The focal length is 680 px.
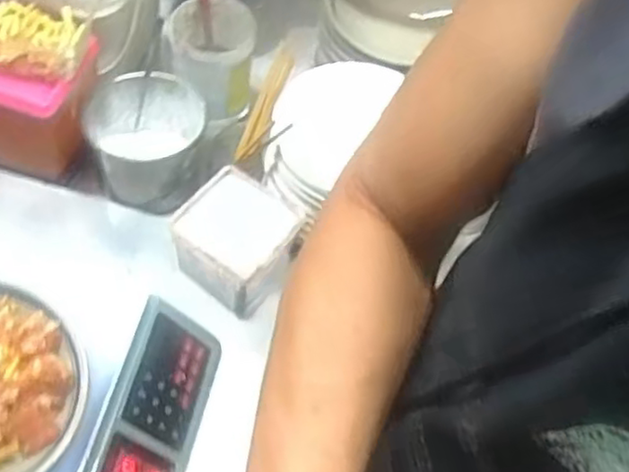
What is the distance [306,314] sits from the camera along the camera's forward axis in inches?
14.77

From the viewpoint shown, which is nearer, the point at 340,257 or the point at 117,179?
the point at 340,257

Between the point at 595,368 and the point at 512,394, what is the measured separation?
48 mm

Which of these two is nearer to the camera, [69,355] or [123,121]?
[69,355]

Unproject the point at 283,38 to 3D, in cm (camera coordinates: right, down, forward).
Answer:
(-5.0, -30.8, 106.3)

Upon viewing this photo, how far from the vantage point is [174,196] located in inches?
32.90

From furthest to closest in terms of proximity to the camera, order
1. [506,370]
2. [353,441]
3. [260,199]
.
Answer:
[260,199] > [353,441] > [506,370]

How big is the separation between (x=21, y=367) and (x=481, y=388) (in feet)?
1.24

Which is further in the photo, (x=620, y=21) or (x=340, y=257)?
(x=340, y=257)

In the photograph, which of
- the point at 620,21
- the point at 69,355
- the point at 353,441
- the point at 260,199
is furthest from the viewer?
the point at 260,199

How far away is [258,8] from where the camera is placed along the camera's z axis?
3.327ft

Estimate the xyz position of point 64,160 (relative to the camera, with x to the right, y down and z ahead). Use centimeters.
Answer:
(-30.8, -9.4, 80.6)

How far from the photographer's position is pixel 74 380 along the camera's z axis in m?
0.55

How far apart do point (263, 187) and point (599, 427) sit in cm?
55.5

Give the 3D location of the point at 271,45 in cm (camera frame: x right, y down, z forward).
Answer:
(-7.0, -29.9, 106.8)

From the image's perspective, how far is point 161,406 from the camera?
650mm

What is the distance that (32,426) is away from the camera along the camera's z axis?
0.52 meters

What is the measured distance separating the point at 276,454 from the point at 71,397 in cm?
26.2

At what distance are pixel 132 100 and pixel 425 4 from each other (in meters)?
0.39

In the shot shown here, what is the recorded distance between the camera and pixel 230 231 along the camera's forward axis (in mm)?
730

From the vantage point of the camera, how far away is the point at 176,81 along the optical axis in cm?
85.6

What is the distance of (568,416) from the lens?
0.28 metres

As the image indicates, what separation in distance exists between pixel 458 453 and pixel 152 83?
0.66 metres
